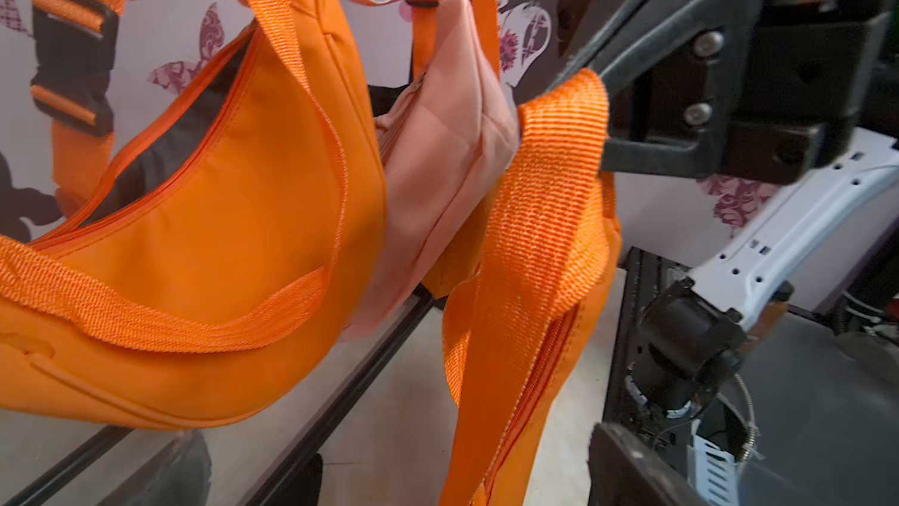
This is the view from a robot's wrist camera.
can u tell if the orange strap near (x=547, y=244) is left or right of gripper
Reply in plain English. Should be right.
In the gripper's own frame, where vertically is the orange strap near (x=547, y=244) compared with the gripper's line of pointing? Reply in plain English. Moving 0.040 m up aligns it.
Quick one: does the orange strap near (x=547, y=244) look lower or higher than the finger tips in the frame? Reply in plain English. The orange strap near (x=547, y=244) is higher in the frame.
